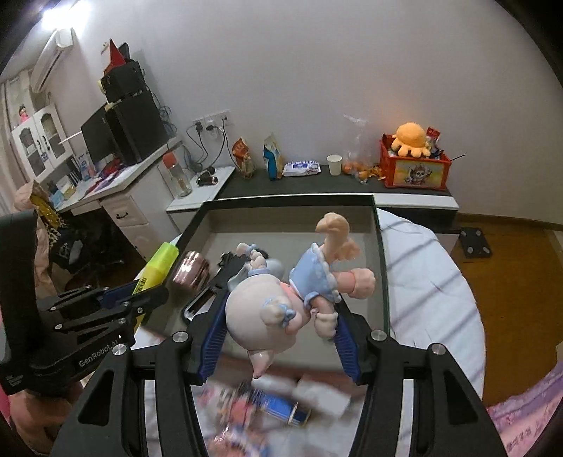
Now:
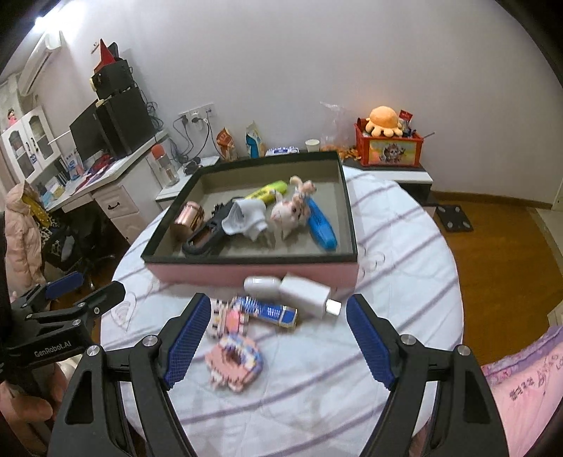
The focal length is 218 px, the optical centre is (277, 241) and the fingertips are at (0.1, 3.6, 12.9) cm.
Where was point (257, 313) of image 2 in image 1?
[265, 407]
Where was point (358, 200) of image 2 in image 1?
[393, 262]
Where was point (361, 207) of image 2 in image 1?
[396, 273]
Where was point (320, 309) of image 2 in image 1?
[336, 416]
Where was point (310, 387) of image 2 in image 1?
out of view
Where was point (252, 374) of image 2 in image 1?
out of view
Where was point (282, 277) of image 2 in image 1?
[297, 379]
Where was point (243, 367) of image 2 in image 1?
out of view
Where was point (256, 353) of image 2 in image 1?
[262, 449]
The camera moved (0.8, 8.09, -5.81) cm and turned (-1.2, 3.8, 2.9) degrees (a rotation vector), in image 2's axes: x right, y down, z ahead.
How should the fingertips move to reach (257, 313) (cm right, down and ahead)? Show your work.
Match in image 1: (265, 407)
Lens distortion: too large to triangulate
Depth by eye ≈ 22.8 cm
Right of the camera ≈ -2.1 cm
Down from the camera ≈ 7.9 cm
Offset = (right, down, depth) - fingertips = (-2.1, 7.9, 22.8) - (0.1, 3.6, 12.9) = (-2.2, 4.3, 9.9) cm
Would the fingertips close on that exact spot? no
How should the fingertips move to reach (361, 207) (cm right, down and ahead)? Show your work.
Match in image 1: (396, 273)
Lens distortion: too large to triangulate
Depth by eye ≈ 32.0 cm
Right of the camera ≈ 13.2 cm
Down from the camera ≈ -5.3 cm
Offset = (right, down, depth) - fingertips = (13.2, -5.3, 32.0) - (0.1, 3.6, 12.9) = (13.1, -8.9, 19.1) cm
Would the fingertips close on that exact spot? no
